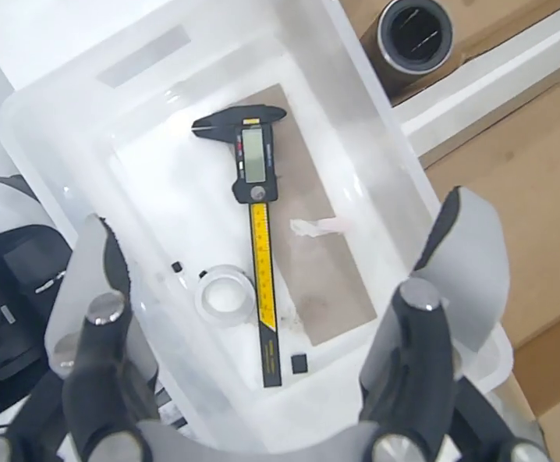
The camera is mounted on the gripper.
How far does the camera sit from the black-and-yellow digital caliper seen at [255, 165]? -> About 0.283 metres.
Which sits closer to the camera, the spot at [497, 298] or the spot at [499, 12], in this frame? -> Going with the spot at [497, 298].
Which has more distance from the camera: the spot at [200, 133] or the spot at [289, 447]? -> I'd go with the spot at [289, 447].
Does the gap between the lens and the spot at [523, 100] exceed 0.5 metres? Reply YES or NO. -> NO
Tell me how far into the scene the spot at [78, 172] sits, measured from the camera. -> Close to 0.286 metres.
